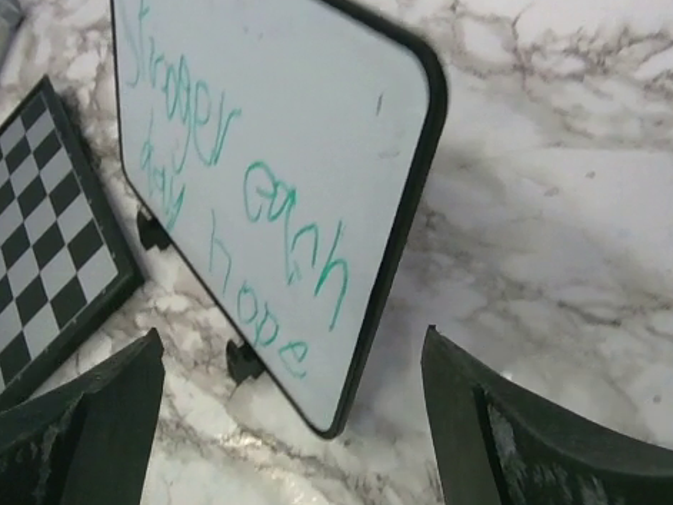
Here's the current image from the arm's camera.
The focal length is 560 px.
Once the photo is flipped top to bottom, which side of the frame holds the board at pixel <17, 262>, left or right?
left
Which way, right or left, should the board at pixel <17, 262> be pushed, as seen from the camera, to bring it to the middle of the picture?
right
